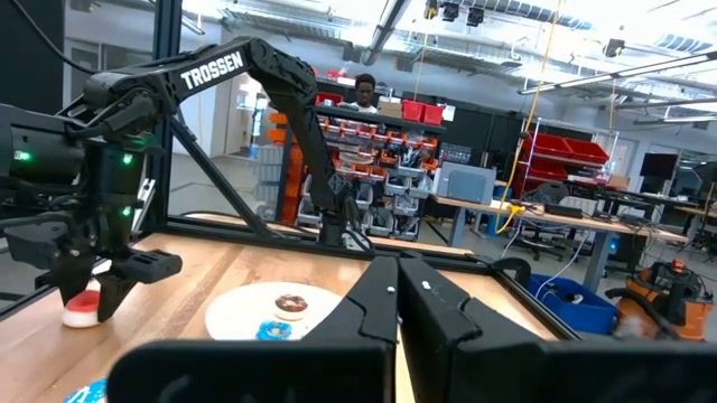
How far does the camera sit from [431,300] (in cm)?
7.1

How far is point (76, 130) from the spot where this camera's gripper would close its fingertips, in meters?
0.380

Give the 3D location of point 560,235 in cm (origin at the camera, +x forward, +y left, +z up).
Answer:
(374.7, -207.5, -33.5)

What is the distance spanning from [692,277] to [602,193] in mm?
925

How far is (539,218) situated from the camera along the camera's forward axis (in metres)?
2.327

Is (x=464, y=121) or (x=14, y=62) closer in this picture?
(x=14, y=62)

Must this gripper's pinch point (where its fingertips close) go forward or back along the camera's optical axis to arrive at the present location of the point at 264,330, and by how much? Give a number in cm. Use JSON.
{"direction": "forward", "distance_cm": 31.1}

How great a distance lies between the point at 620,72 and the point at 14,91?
227.66 inches

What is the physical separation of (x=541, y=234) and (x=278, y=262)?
370.3cm

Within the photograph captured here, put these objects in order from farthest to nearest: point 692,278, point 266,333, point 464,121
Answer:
1. point 464,121
2. point 692,278
3. point 266,333

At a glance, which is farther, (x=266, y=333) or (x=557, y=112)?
(x=557, y=112)

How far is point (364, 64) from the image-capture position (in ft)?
16.318

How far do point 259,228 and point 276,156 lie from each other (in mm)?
1896

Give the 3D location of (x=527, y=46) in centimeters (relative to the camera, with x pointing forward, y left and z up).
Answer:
(461.5, -212.8, 201.9)

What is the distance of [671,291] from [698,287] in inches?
9.37

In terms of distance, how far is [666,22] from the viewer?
369.5 centimetres

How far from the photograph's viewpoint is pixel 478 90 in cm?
495.4

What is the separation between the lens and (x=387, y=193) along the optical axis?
230.1cm

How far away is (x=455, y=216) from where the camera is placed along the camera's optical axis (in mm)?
2534

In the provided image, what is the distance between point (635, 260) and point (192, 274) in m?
3.985

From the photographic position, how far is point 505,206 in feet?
7.852

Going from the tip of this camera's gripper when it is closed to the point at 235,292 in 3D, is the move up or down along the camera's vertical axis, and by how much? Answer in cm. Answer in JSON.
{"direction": "down", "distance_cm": 10.5}

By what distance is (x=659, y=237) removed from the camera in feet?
8.295

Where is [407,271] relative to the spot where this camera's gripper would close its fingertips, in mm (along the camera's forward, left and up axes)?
(-23, 0, 2)

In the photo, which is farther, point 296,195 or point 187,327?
point 296,195

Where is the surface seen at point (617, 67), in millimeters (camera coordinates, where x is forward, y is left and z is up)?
(4529, -3243, 1719)

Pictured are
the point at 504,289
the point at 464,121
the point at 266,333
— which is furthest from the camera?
the point at 464,121
